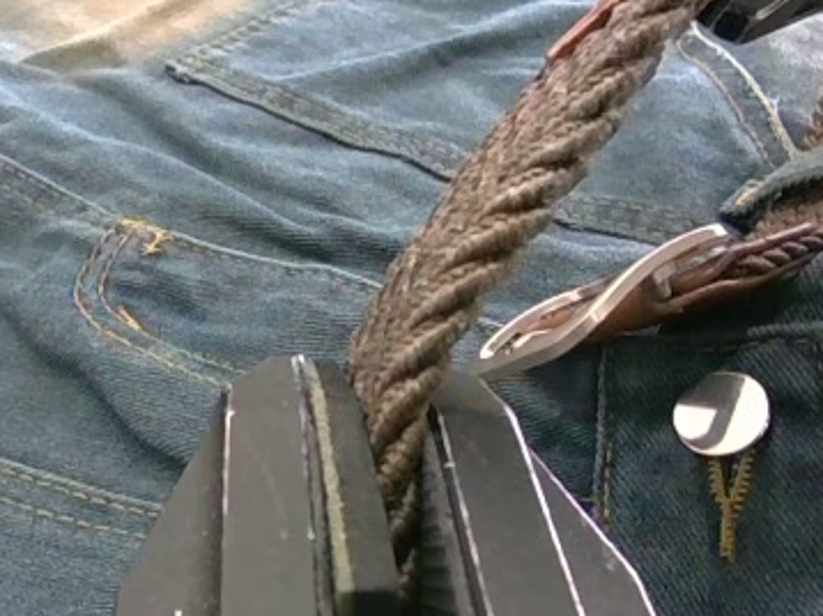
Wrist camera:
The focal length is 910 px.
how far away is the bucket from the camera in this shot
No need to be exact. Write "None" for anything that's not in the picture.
None
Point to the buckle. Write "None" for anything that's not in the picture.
x=631, y=299
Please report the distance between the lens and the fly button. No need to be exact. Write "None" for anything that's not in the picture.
6 inches
